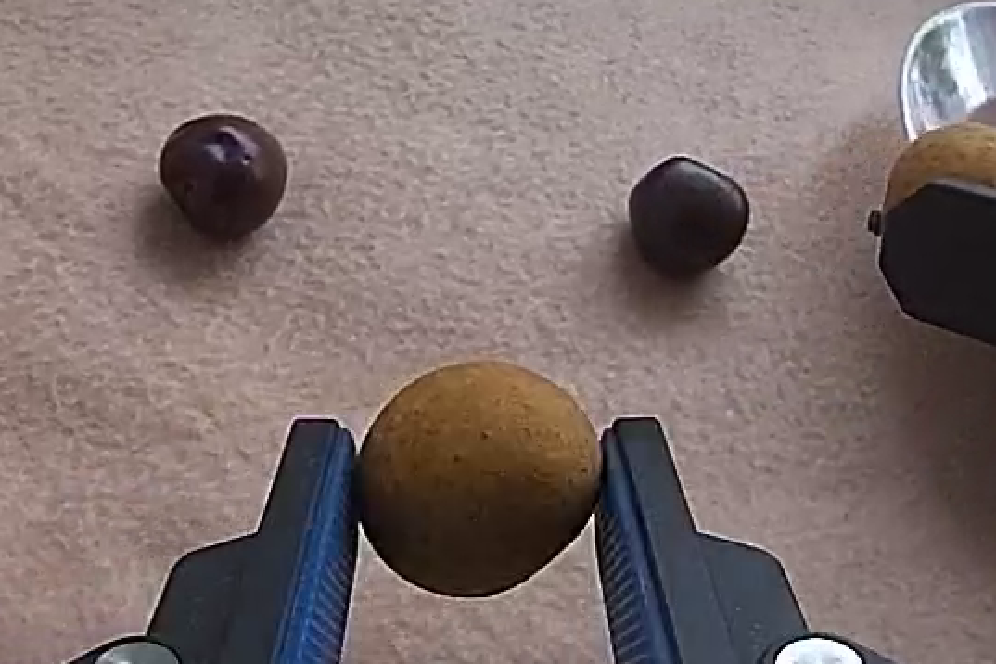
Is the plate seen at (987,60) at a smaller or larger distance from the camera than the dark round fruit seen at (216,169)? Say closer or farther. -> farther
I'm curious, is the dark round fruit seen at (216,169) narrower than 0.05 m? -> Yes.
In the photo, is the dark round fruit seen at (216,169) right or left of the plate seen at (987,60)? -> left
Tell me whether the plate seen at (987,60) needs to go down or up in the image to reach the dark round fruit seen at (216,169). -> down
